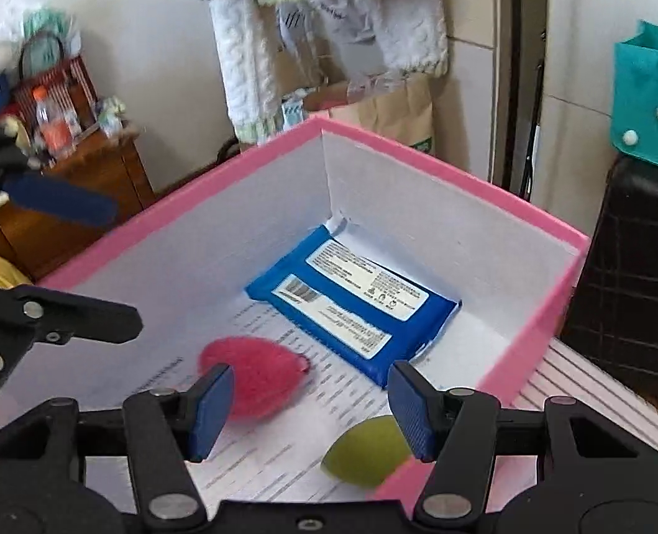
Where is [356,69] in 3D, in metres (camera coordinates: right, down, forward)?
(0.090, -0.623, 1.371)

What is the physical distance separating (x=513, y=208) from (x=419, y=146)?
3.029ft

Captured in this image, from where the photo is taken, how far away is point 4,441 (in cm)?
6.5

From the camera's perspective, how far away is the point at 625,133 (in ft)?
2.06

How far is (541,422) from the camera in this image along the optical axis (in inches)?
3.27

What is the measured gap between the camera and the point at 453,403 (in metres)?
0.10

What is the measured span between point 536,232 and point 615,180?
0.58m

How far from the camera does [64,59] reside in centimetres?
99.6

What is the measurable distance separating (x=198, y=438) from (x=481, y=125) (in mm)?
1230

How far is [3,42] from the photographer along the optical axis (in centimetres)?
84.1

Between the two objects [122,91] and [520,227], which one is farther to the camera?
[122,91]

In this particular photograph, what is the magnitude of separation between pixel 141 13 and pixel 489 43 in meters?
0.98

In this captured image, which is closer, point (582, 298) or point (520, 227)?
point (520, 227)

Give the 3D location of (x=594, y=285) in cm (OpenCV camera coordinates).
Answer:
(50.3, 3.4, 77.8)

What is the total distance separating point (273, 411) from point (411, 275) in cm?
13.6

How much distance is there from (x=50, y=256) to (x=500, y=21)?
4.048ft

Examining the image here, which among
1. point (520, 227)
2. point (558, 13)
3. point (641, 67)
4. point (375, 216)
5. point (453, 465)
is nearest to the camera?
point (453, 465)

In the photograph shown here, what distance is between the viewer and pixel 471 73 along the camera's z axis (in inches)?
42.55

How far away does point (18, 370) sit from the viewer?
0.23 metres

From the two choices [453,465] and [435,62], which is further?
[435,62]

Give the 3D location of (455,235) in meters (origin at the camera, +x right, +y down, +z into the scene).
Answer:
(0.078, -0.020, 0.280)

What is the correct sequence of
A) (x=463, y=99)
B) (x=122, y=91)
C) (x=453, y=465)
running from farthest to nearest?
1. (x=122, y=91)
2. (x=463, y=99)
3. (x=453, y=465)

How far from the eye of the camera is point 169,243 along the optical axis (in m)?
0.28
